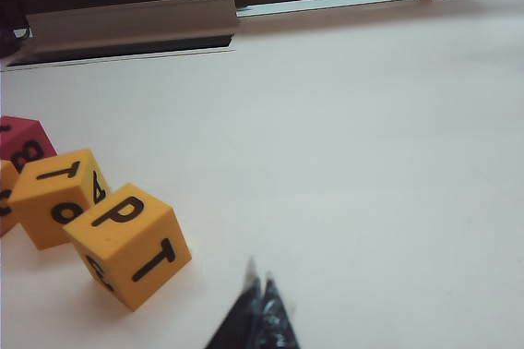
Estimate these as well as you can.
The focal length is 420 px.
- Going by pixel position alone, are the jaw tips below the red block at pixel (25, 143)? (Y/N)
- Y.
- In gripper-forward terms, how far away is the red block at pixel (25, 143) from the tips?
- 25.7 cm.
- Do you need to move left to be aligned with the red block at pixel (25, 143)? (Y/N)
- Y.
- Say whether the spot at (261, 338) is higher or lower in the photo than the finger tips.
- Lower.
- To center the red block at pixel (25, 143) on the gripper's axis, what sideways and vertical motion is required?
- Left 25.2 cm; down 13.6 cm.
